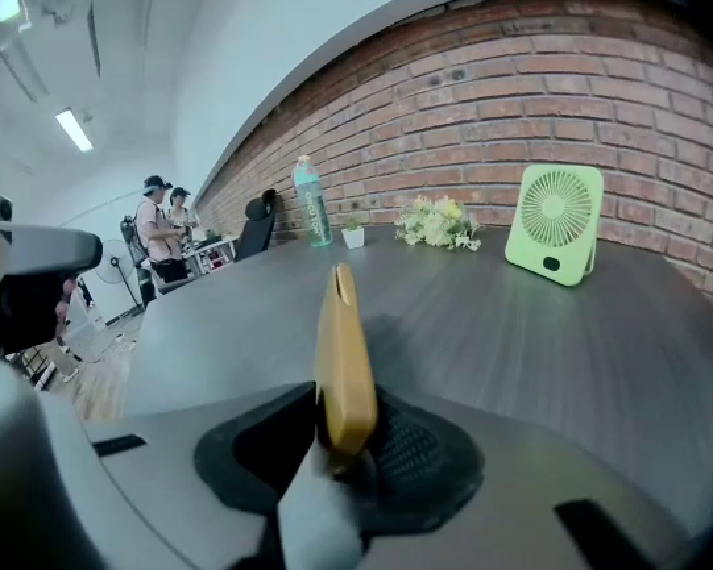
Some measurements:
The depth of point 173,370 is 7.2 inches.
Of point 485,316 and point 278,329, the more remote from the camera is point 278,329.
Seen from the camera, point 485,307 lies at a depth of 8.3 inches.
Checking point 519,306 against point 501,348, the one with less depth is point 501,348.
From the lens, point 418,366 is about 6.2 inches away.
